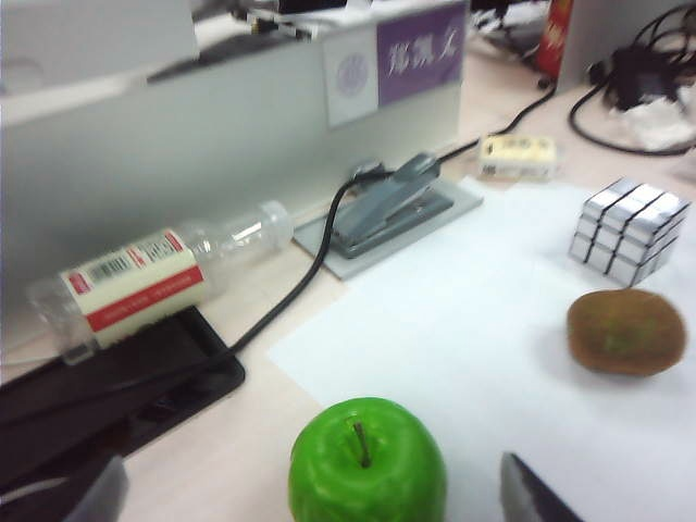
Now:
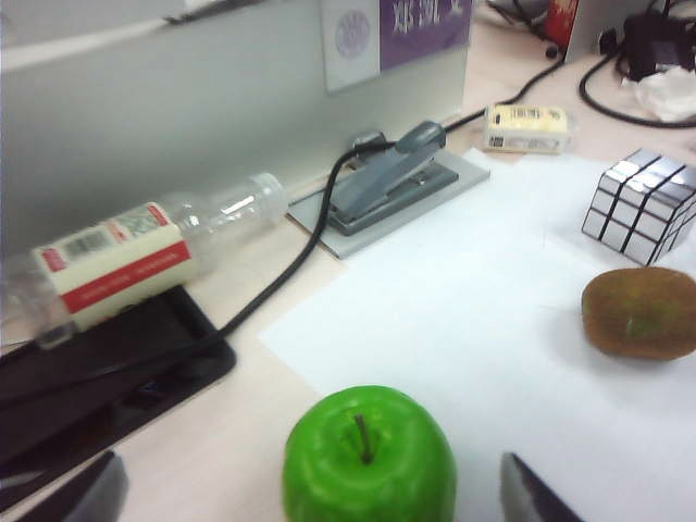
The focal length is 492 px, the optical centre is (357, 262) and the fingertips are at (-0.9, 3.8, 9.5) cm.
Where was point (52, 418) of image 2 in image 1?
[76, 428]
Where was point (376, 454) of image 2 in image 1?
[373, 458]
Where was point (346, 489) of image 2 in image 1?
[346, 489]
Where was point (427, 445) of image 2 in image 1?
[420, 450]
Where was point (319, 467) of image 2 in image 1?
[322, 469]
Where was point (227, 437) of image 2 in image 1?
[238, 446]
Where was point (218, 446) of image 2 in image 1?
[229, 454]
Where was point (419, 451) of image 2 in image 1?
[412, 456]
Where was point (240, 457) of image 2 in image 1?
[250, 464]
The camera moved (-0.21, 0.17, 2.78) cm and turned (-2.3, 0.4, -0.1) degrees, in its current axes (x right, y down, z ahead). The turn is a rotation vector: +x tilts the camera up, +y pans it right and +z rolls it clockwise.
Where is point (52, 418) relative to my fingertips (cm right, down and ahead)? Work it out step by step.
Match in image 1: (76, 428)
Lens distortion: small
Corrected for the turn = (76, 428) rotated by (2.3, -0.4, 0.1) degrees = (75, 406)
Shift in x = 75 - 52 = 23 px
Pixels from centre = 75 - 357 = -282 px
Depth = (focal length * move right - pixels from centre * move ahead) / shift = (492 * (-0.21) - (-282) * 2.78) / 23 = (-103.32 - (-783.96)) / 23 = 680.64 / 23 = 29.6 cm
Right of the camera: about -18.2 cm
Down from the camera: about 9.3 cm
Offset = (right, down, depth) - fingertips = (-18.2, 9.3, 29.6) - (-0.9, 3.8, 9.5) = (-17.3, 5.5, 20.1) cm
Between the fingers? no
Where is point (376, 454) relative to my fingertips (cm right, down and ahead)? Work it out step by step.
Match in image 1: (373, 458)
Lens distortion: small
Corrected for the turn = (373, 458) rotated by (2.3, -0.4, 0.1) degrees = (369, 435)
Shift in y = 435 - 454 = -19 px
Pixels from centre = 435 - 262 = 173 px
Depth = (focal length * move down - pixels from centre * move ahead) / shift = (492 * 0.17 - 173 * 2.78) / (-19) = (83.64 - 480.94) / (-19) = -397.3 / (-19) = 20.9 cm
Right of the camera = (x - centre x) * depth / focal length = (376 - 357) * 20.9 / 492 = 0.8 cm
Down from the camera = (y - centre y) * depth / focal length = (454 - 262) * 20.9 / 492 = 8.2 cm
Offset = (right, down, depth) - fingertips = (0.8, 8.2, 20.9) - (-0.9, 3.8, 9.5) = (1.7, 4.4, 11.4) cm
Between the fingers? no
